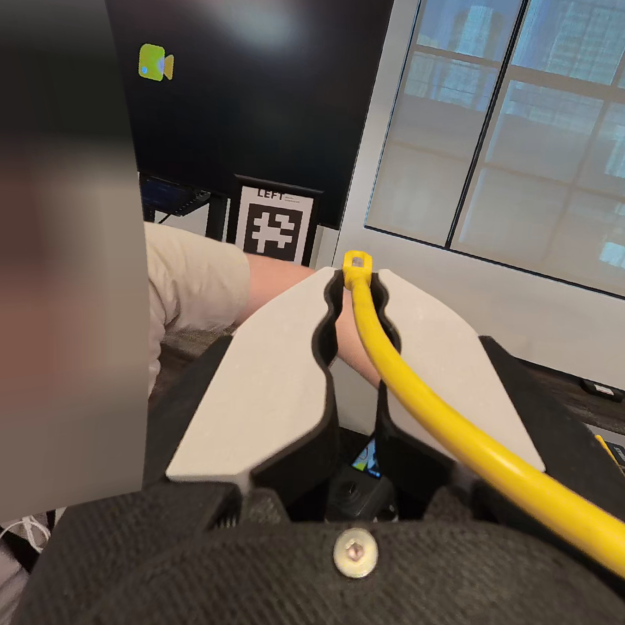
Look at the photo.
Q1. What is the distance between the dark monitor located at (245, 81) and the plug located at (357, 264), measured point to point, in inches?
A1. 68.3 inches or so.

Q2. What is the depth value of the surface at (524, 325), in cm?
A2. That's 282.4 centimeters.

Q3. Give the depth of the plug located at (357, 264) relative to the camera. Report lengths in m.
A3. Looks like 0.138 meters.

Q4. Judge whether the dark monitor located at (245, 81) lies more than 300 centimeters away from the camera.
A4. No.

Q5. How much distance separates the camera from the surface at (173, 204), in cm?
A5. Approximately 173.3 centimeters.

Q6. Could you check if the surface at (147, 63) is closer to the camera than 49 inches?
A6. No.

